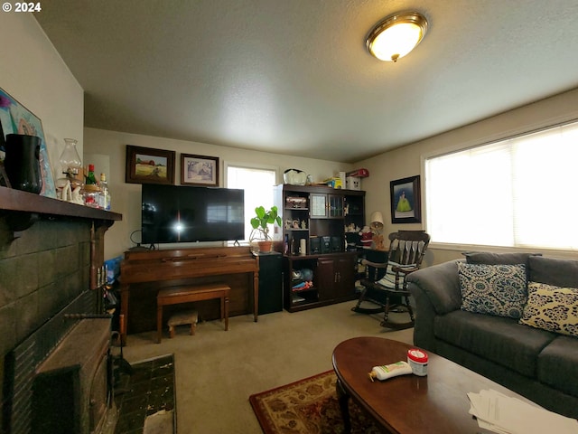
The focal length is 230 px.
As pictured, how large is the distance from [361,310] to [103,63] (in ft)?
11.8

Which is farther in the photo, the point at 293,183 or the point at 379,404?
the point at 293,183

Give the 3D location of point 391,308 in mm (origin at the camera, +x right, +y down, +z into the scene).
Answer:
(1419, 1269, 3201)

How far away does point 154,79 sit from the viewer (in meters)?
1.91

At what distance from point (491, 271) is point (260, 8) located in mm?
2611

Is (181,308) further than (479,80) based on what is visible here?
Yes

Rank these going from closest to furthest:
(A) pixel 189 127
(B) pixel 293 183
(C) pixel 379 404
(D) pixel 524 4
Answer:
1. (C) pixel 379 404
2. (D) pixel 524 4
3. (A) pixel 189 127
4. (B) pixel 293 183

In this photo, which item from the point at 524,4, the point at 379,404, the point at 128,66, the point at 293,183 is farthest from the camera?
the point at 293,183

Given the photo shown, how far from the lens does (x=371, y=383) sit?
3.67 ft

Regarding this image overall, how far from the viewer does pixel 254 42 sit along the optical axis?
5.04 ft

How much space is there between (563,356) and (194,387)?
7.74 ft

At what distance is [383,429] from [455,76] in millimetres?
2443

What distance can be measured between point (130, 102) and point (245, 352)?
266 centimetres

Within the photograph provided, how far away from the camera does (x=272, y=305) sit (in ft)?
10.6

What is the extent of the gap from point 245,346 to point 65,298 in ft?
5.15

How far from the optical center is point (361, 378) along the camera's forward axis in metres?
1.16

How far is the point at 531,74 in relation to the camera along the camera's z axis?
1888 millimetres

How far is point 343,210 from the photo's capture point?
13.0 ft

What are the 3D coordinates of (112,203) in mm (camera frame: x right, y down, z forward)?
(-2162, -160, 2832)

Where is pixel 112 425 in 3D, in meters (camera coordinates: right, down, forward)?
(-1.03, 1.22, 1.35)

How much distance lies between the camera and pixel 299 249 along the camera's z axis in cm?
361

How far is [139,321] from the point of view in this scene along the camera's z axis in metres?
2.68

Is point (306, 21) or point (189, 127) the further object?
point (189, 127)
